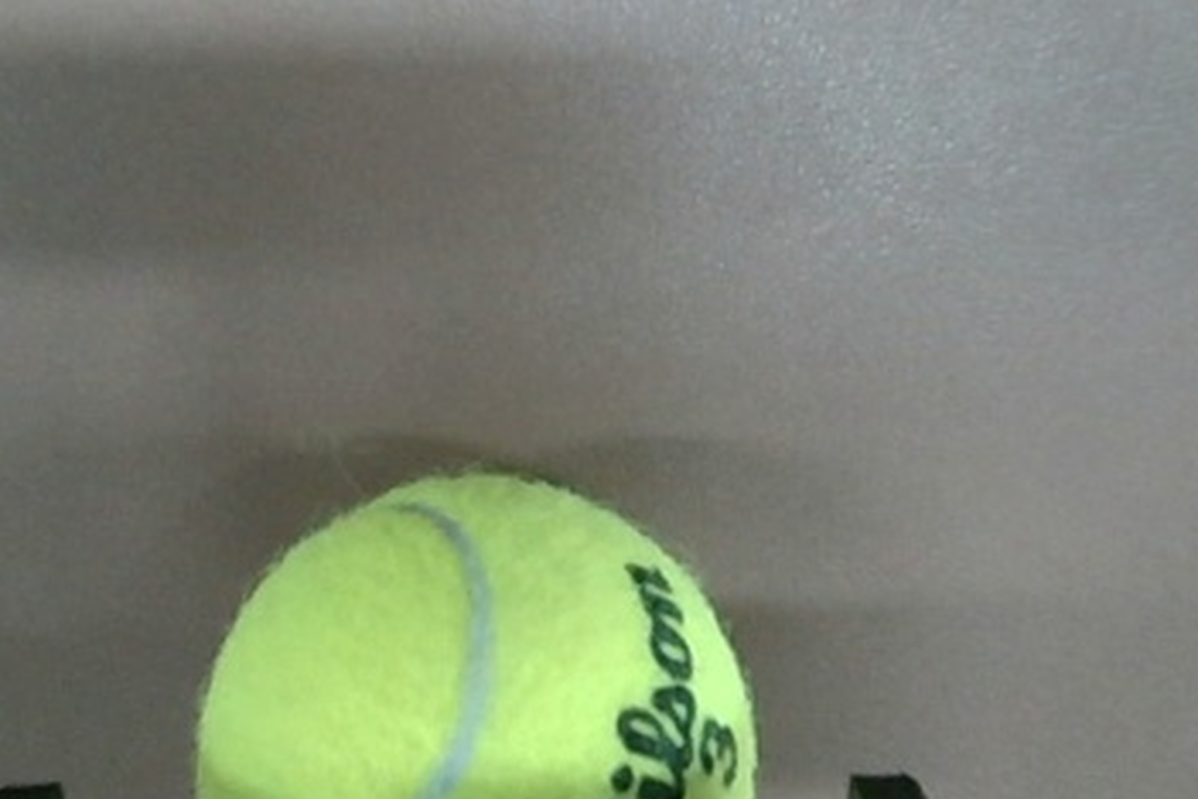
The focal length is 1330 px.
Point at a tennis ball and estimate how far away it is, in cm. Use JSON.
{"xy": [482, 752], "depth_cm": 13.9}
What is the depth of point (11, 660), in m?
0.192
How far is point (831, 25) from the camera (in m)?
0.182
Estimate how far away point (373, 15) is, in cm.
18.0
